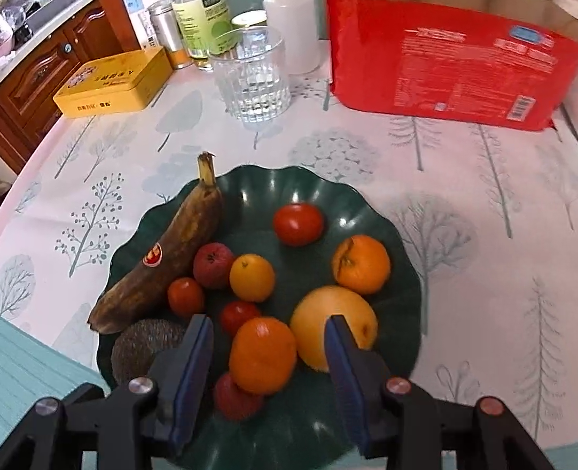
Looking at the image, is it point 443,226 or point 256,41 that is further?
point 256,41

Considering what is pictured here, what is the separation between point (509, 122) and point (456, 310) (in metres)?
0.240

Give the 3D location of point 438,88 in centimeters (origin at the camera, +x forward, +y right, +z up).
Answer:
(27.9, 15.2, 14.6)

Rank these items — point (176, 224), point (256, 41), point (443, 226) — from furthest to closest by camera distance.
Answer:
point (256, 41) > point (443, 226) > point (176, 224)

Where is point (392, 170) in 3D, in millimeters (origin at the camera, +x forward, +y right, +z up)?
(293, 98, 60)

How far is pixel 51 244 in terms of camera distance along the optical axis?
294 mm

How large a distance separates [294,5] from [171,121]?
8.05 inches

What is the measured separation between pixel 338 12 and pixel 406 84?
3.87 inches

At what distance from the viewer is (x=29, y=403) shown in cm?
20.5

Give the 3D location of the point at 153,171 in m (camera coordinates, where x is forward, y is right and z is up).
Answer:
(0.325, -0.145, 0.069)

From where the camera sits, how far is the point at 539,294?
8.46 inches

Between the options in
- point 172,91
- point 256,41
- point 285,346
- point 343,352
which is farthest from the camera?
point 172,91

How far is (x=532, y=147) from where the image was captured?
0.960 feet

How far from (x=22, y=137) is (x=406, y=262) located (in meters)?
1.277

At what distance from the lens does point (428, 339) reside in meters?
0.214

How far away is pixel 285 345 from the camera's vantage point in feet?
0.570

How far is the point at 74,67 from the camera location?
42.70 inches

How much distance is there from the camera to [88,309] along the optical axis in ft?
0.823

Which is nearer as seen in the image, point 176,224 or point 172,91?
point 176,224

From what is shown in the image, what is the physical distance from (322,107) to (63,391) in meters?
0.391

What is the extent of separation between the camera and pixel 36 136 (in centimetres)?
95.5

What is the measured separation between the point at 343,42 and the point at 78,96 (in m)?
0.378

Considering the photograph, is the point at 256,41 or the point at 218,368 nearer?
the point at 218,368
